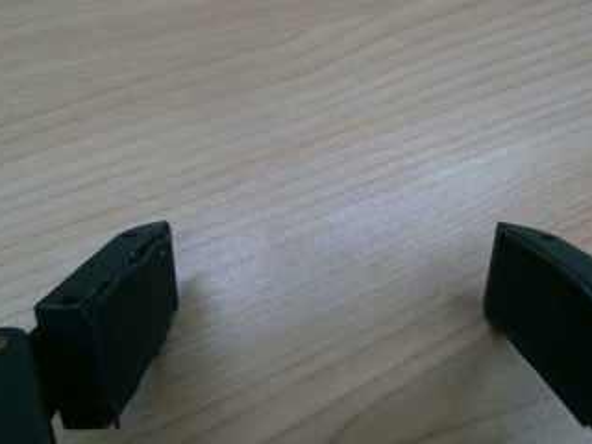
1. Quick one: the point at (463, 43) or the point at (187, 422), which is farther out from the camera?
point at (463, 43)
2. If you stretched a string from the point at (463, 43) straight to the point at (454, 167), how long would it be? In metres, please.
0.059
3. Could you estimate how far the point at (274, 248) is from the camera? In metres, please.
0.110
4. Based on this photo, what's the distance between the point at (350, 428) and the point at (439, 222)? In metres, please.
0.059
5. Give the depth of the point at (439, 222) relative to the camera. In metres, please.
0.114
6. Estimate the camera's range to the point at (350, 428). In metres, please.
0.089
